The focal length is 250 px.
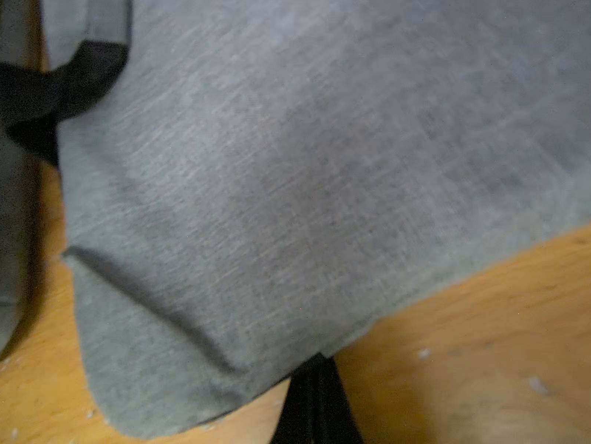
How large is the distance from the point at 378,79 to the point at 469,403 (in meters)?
0.107

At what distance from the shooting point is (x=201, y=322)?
9.0 cm

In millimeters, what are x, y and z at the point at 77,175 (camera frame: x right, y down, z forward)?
(-92, -19, 109)

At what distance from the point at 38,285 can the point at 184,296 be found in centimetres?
11.7

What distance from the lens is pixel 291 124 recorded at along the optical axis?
0.286ft

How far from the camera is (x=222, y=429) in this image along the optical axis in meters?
0.100

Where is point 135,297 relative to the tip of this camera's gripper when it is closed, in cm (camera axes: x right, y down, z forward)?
(-6.7, -2.3, 0.5)

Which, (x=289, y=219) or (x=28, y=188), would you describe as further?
(x=28, y=188)

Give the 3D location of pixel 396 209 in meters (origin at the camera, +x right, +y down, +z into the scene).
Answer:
(0.033, -0.004, 0.078)

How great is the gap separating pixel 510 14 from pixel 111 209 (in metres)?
0.151

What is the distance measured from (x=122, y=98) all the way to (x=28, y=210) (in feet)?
0.315

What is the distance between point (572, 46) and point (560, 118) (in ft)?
0.066

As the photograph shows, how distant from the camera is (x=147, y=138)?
4.01 inches

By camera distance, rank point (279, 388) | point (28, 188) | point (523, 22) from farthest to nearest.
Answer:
point (28, 188) > point (279, 388) > point (523, 22)

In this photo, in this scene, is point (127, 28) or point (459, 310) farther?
point (127, 28)

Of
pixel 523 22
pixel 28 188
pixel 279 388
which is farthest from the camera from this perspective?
pixel 28 188

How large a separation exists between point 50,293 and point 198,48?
0.472 ft

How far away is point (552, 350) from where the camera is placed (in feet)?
0.263

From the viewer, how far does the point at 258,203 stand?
8.7cm

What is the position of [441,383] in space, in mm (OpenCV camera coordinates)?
(52, 54, 86)

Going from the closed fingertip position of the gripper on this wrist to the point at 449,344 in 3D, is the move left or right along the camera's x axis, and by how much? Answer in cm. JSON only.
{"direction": "right", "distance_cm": 5.2}

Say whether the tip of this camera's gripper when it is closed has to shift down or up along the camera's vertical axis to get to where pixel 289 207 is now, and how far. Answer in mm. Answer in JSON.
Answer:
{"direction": "up", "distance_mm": 55}

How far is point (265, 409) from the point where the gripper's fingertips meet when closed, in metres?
0.025

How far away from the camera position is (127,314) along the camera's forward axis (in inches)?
3.99

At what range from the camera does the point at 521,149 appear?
68mm

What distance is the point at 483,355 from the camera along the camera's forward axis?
8.5 centimetres

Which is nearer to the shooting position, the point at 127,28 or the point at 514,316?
the point at 514,316
